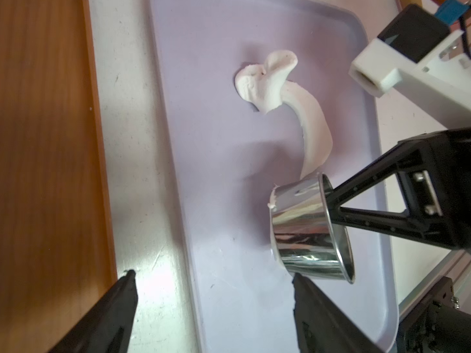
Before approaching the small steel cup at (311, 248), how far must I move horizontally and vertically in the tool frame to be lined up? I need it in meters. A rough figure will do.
0.07m right / 0.02m down
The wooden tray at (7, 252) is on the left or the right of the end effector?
left
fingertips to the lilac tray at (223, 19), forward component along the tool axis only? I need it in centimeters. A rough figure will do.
14cm
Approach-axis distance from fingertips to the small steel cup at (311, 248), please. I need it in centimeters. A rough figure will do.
4cm
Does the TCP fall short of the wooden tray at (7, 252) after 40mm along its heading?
no
